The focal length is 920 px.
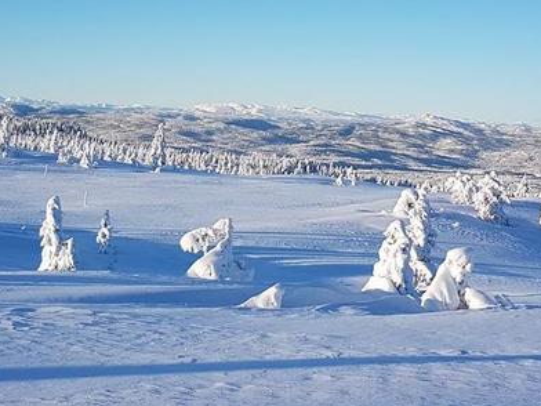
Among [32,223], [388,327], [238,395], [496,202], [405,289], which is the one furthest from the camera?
[496,202]

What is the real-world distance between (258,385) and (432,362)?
13.2 feet

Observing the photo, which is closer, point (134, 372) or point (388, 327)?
point (134, 372)

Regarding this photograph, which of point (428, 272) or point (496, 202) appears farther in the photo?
point (496, 202)

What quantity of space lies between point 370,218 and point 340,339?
51219 millimetres

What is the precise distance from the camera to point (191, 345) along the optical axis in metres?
17.3

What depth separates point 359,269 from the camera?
4978cm

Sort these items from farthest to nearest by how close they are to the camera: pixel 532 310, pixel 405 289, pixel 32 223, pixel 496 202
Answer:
pixel 496 202
pixel 32 223
pixel 405 289
pixel 532 310

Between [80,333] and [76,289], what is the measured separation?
701 centimetres

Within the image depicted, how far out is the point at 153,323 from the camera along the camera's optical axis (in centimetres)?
1978

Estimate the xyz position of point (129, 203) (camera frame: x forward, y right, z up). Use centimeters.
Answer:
(7753, -1205, -7)

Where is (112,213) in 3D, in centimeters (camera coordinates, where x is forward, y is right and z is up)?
(7018, -1220, -81)

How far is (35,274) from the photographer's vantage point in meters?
30.1

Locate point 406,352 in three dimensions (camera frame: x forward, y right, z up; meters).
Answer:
(17.46, 2.52, -2.80)

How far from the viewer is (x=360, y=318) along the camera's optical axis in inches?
856

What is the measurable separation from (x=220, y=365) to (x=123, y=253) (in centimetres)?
3508

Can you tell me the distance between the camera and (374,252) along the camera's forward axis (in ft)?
189

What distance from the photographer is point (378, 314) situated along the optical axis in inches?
924

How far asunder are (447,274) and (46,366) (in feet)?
44.6

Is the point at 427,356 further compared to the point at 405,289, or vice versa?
the point at 405,289

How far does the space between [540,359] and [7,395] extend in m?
9.81

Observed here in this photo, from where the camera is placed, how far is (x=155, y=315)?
2116 centimetres

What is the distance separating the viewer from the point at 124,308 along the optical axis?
22032 millimetres
